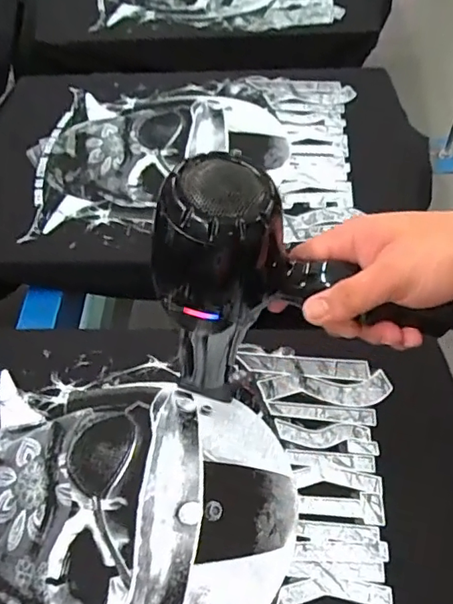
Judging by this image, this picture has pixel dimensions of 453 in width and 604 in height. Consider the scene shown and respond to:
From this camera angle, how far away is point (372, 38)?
3.117 feet

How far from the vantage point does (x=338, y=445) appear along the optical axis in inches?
20.33

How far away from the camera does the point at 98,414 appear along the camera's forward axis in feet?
1.838

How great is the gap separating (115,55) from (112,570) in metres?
0.880

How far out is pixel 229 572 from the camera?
1.485 feet

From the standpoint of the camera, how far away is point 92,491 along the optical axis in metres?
0.512

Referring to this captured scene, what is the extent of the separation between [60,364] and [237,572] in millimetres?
298

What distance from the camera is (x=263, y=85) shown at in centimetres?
87.4

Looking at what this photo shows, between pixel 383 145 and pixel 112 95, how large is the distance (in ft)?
1.426

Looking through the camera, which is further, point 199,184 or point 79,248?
point 79,248

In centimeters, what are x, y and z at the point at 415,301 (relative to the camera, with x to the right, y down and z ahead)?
(11.9, 0.0, 32.9)

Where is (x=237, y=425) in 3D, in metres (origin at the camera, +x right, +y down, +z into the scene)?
(0.011, 0.129, 0.539)

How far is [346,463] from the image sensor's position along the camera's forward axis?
0.503 meters

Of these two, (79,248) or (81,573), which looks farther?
(79,248)

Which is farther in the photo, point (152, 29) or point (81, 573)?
point (152, 29)

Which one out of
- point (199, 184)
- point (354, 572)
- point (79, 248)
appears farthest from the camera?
point (79, 248)

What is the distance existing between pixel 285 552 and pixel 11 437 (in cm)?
30.3

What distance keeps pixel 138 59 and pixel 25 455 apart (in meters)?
0.767

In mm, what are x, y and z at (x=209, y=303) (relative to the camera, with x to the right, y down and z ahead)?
(-12, 2, 399)

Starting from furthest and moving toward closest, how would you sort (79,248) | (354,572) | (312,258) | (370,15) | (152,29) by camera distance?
(370,15), (152,29), (79,248), (354,572), (312,258)

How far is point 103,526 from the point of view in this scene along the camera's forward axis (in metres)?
0.490

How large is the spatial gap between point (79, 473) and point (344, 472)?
0.264 m

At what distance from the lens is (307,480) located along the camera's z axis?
497 millimetres
